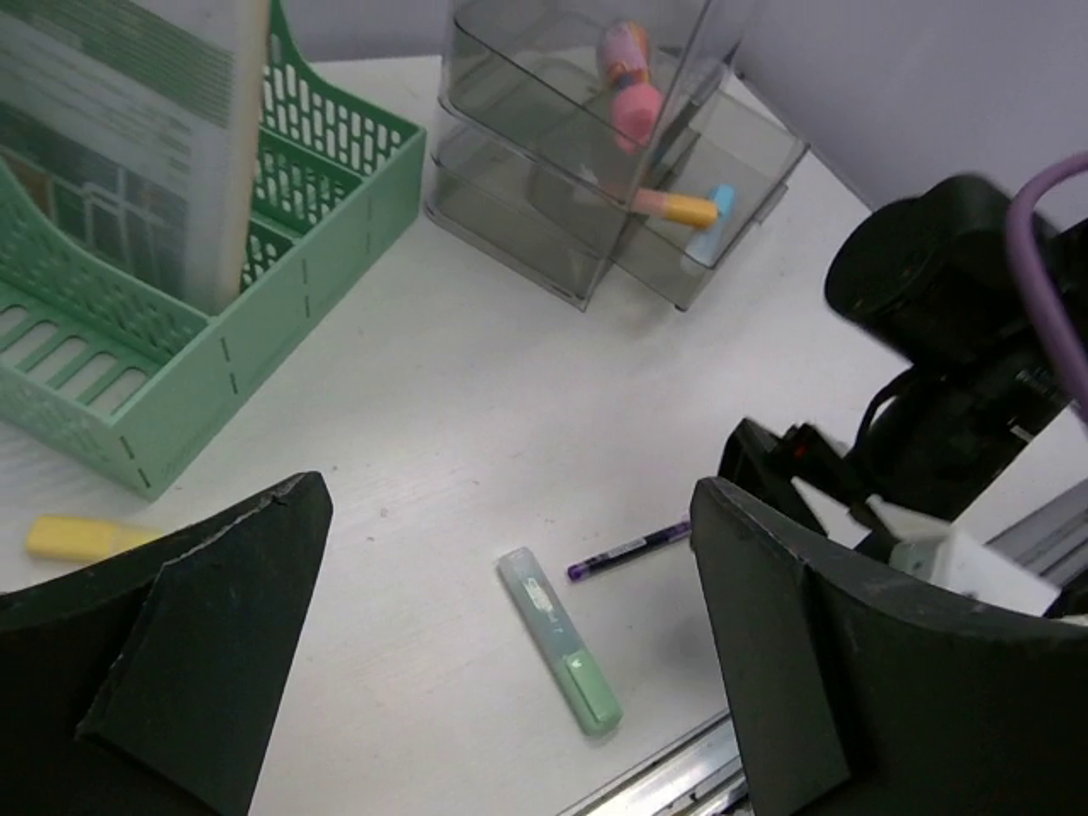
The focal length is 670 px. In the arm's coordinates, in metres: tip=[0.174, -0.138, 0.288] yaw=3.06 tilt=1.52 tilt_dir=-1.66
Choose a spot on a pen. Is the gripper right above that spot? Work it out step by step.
Pen: pixel (674, 534)
Where the gripper would land: (394, 733)
Offset right in the picture ≈ 0.175 m
Offset up in the picture ≈ 0.137 m
Picture right, in the arm's axes = (cos(yaw), sin(yaw)) = (cos(3.06), sin(3.06)) = (-0.997, 0.082)
Picture up, in the arm's axes = (-sin(yaw), cos(yaw)) = (-0.082, -0.997)
Move = offset right * picture right + offset up * picture up = 0.175 * (-0.997, 0.082) + 0.137 * (-0.082, -0.997) = (-0.186, -0.122) m
Goal = tip + move = (0.174, -0.138) + (-0.186, -0.122) = (-0.012, -0.260) m
Length of the move = sqrt((-0.186)^2 + (-0.122)^2) = 0.222 m
Lined up (within 0.02 m)? 0.222 >= 0.02, so no
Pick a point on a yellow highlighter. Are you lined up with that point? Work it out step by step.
Yellow highlighter: pixel (58, 536)
Where the gripper would land: (394, 733)
Offset right in the picture ≈ -0.199 m
Offset up in the picture ≈ 0.087 m
Picture right, in the arm's axes = (cos(yaw), sin(yaw)) = (cos(3.06), sin(3.06)) = (-0.997, 0.082)
Picture up, in the arm's axes = (-sin(yaw), cos(yaw)) = (-0.082, -0.997)
Move = offset right * picture right + offset up * picture up = -0.199 * (-0.997, 0.082) + 0.087 * (-0.082, -0.997) = (0.191, -0.103) m
Goal = tip + move = (0.174, -0.138) + (0.191, -0.103) = (0.365, -0.241) m
Length of the move = sqrt(0.191^2 + (-0.103)^2) = 0.217 m
Lined up (within 0.02 m)? 0.217 >= 0.02, so no
